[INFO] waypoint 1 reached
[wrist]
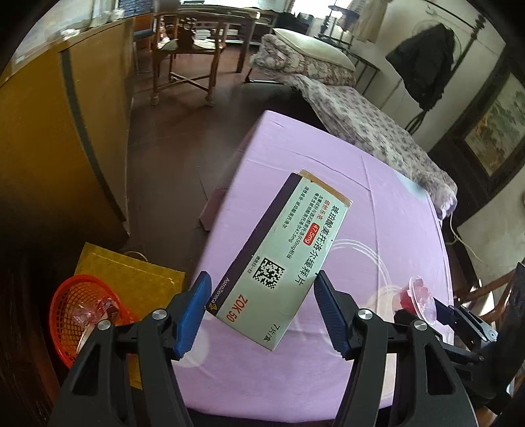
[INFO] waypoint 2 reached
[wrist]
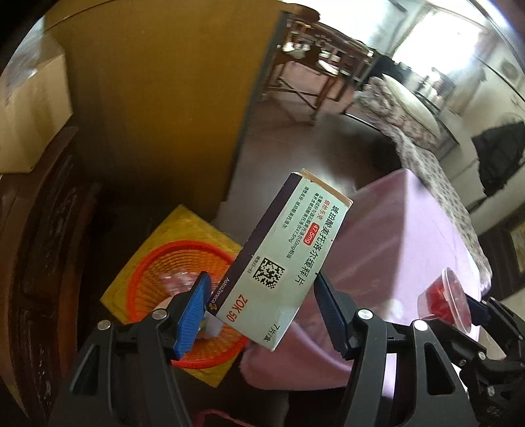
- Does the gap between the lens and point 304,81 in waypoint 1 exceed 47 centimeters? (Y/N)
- Y
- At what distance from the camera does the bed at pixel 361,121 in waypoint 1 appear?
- 86.2 centimeters
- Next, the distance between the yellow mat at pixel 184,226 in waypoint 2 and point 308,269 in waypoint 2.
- 47.7 centimeters
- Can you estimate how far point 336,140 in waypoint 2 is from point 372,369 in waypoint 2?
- 150.1 centimeters
